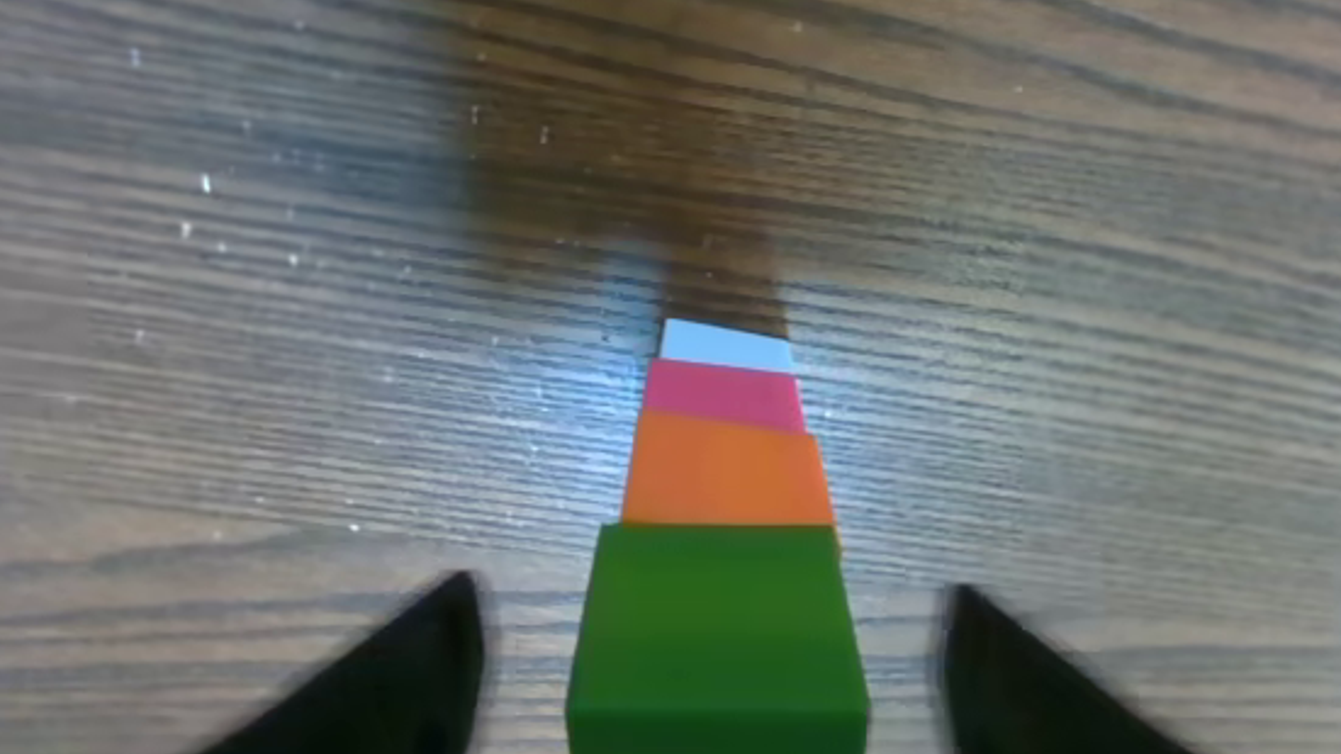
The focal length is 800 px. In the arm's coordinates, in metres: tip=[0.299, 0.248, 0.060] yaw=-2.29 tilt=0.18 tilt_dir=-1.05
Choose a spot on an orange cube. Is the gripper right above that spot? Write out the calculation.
Orange cube: at (728, 470)
Where the gripper would land: (715, 611)
Error right in the picture: about 0.002 m
Error up in the picture: about 0.010 m
Picture right, in the arm's axes = (cos(yaw), sin(yaw)) = (cos(-2.29), sin(-2.29)) = (-0.659, -0.752)
Picture up, in the arm's axes = (-sin(yaw), cos(yaw)) = (0.752, -0.659)
Move = error right * picture right + error up * picture up = 0.002 * (-0.659, -0.752) + 0.010 * (0.752, -0.659) = (0.006, -0.008) m
New position = tip + move = (0.299, 0.248) + (0.006, -0.008) = (0.305, 0.240) m
Distance to move = sqrt(0.006^2 + (-0.008)^2) = 0.010 m
Lined up (within 0.02 m)? 0.010 < 0.02, so yes
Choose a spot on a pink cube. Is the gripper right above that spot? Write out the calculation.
Pink cube: at (728, 392)
Where the gripper would land: (715, 611)
Error right in the picture: about 0.003 m
Error up in the picture: about 0.009 m
Picture right, in the arm's axes = (cos(yaw), sin(yaw)) = (cos(-2.29), sin(-2.29)) = (-0.659, -0.752)
Picture up, in the arm's axes = (-sin(yaw), cos(yaw)) = (0.752, -0.659)
Move = error right * picture right + error up * picture up = 0.003 * (-0.659, -0.752) + 0.009 * (0.752, -0.659) = (0.005, -0.008) m
New position = tip + move = (0.299, 0.248) + (0.005, -0.008) = (0.304, 0.240) m
Distance to move = sqrt(0.005^2 + (-0.008)^2) = 0.009 m
Lined up (within 0.02 m)? 0.009 < 0.02, so yes
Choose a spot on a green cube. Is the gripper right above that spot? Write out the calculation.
Green cube: at (716, 645)
Where the gripper would land: (715, 611)
Error right in the picture: about 0.001 m
Error up in the picture: about 0.011 m (measured in the arm's xy plane; from this camera angle, the point appears below the landing spot)
Picture right, in the arm's axes = (cos(yaw), sin(yaw)) = (cos(-2.29), sin(-2.29)) = (-0.659, -0.752)
Picture up, in the arm's axes = (-sin(yaw), cos(yaw)) = (0.752, -0.659)
Move = error right * picture right + error up * picture up = 0.001 * (-0.659, -0.752) + 0.011 * (0.752, -0.659) = (0.008, -0.008) m
New position = tip + move = (0.299, 0.248) + (0.008, -0.008) = (0.307, 0.240) m
Distance to move = sqrt(0.008^2 + (-0.008)^2) = 0.011 m
Lined up (within 0.02 m)? 0.011 < 0.02, so yes
